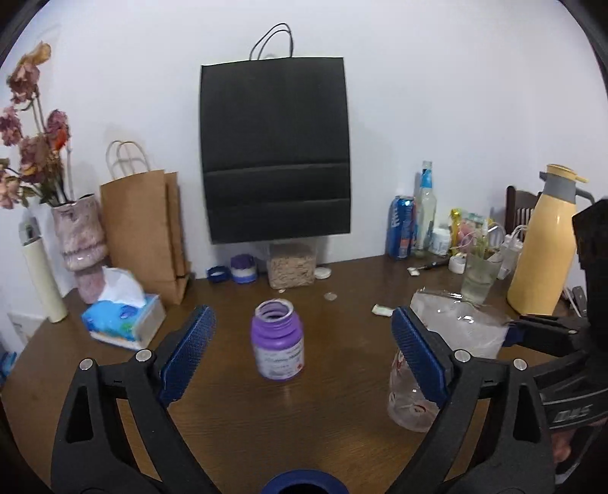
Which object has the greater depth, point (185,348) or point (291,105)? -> Farther: point (291,105)
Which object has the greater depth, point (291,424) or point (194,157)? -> Farther: point (194,157)
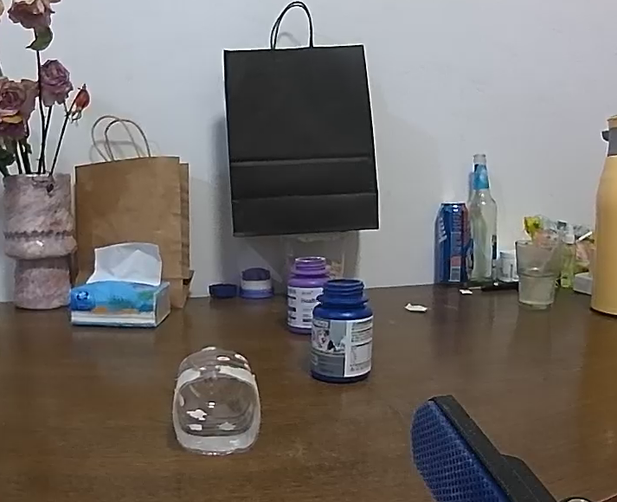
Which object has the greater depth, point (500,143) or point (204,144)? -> Farther: point (500,143)
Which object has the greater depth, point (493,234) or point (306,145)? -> Farther: point (493,234)
